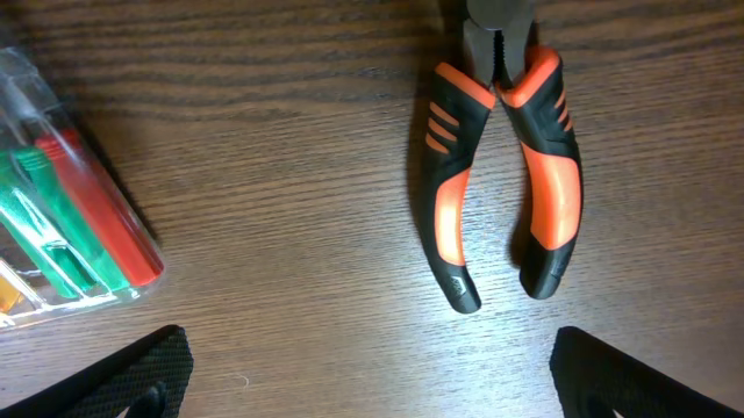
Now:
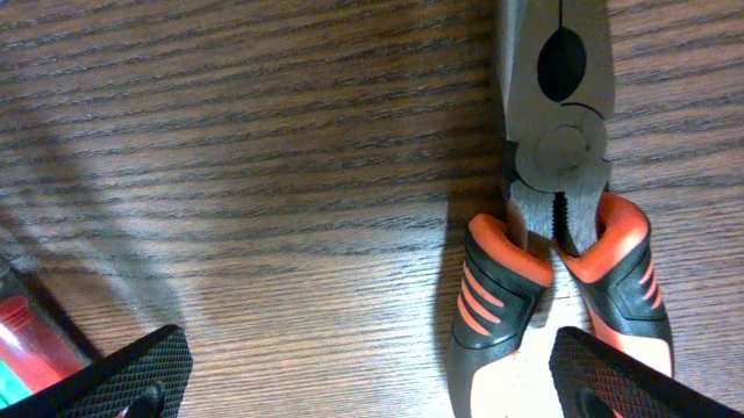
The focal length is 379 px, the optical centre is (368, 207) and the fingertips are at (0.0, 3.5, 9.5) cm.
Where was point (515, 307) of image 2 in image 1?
[467, 128]
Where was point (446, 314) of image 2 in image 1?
[416, 161]
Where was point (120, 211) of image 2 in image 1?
[159, 56]
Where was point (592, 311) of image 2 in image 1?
[525, 144]
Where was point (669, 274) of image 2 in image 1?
[583, 126]
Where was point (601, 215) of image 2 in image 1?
[528, 56]
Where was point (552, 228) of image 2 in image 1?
[493, 65]
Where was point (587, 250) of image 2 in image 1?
[518, 81]
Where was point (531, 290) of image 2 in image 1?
[479, 113]
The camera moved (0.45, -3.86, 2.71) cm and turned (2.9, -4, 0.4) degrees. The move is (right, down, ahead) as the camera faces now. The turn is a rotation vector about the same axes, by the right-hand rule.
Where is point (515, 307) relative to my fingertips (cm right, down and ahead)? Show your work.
Match in image 1: (467, 128)
Lens distortion: small
Corrected for the turn = (467, 128) rotated by (-2.9, 4, -0.4) degrees = (494, 146)
Parallax in y = 146 - 307 = -161 px
Pixels from centre = 146 - 207 = -61 px
Depth = (focal length * move down - pixels from centre * move ahead) / parallax = (379 * (-3.86) - (-61) * 2.71) / (-161) = (-1462.94 - (-165.31)) / (-161) = -1297.63 / (-161) = 8.1 cm
Right of the camera = (x - centre x) * depth / focal length = (515 - 368) * 8.1 / 379 = 3.1 cm
Down from the camera = (y - centre y) * depth / focal length = (307 - 207) * 8.1 / 379 = 2.1 cm
Offset = (right, down, depth) - fingertips = (3.1, 2.1, 8.1) - (0.0, 3.5, 9.5) = (3.1, -1.4, -1.4) cm
Would closing now pinch that exact spot? no
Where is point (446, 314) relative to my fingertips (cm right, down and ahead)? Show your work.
Match in image 1: (416, 161)
Lens distortion: small
Corrected for the turn = (416, 161) rotated by (-2.9, 4, -0.4) degrees = (443, 180)
Parallax in y = 180 - 314 = -134 px
Pixels from centre = 180 - 207 = -27 px
Depth = (focal length * move down - pixels from centre * move ahead) / parallax = (379 * (-3.86) - (-27) * 2.71) / (-134) = (-1462.94 - (-73.17)) / (-134) = -1389.77 / (-134) = 10.4 cm
Right of the camera = (x - centre x) * depth / focal length = (446 - 368) * 10.4 / 379 = 2.1 cm
Down from the camera = (y - centre y) * depth / focal length = (314 - 207) * 10.4 / 379 = 2.9 cm
Offset = (right, down, depth) - fingertips = (2.1, 2.9, 10.4) - (0.0, 3.5, 9.5) = (2.1, -0.6, 0.9) cm
Would closing now pinch that exact spot? maybe
